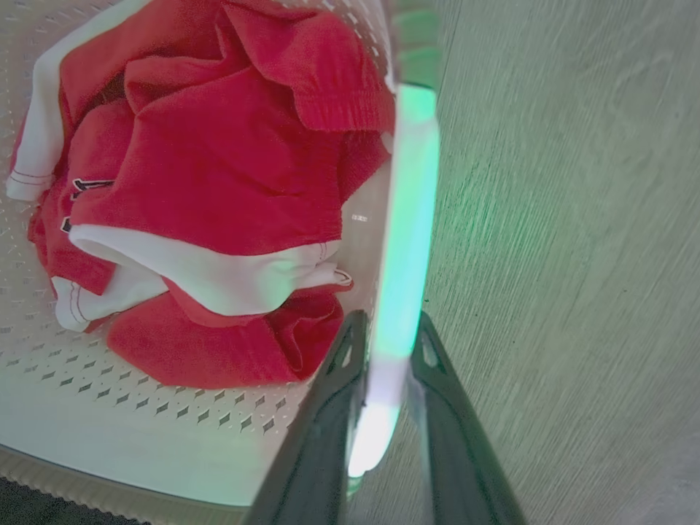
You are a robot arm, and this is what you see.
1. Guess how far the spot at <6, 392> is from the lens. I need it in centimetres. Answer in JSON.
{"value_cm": 18.0}
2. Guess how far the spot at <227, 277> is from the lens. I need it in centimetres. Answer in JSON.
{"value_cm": 16.4}
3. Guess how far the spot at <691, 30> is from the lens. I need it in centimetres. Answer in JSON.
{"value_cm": 17.0}
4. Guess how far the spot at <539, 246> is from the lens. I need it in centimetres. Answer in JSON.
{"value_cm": 22.5}
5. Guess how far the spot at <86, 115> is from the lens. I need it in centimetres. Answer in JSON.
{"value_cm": 18.9}
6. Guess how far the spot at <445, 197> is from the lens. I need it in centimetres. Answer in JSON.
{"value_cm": 23.5}
